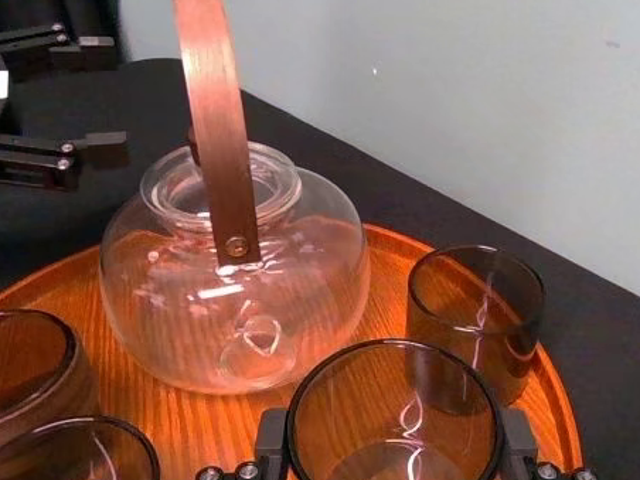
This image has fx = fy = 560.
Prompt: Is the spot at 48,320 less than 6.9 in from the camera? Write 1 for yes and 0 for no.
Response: 0

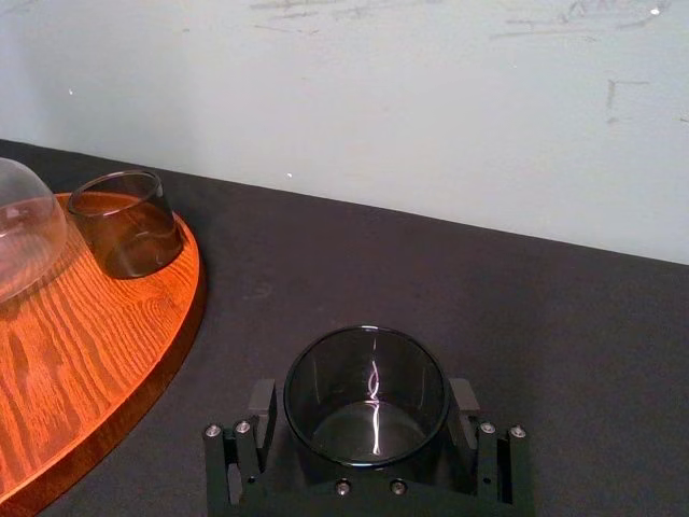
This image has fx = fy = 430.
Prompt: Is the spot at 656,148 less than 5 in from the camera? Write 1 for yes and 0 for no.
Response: 0

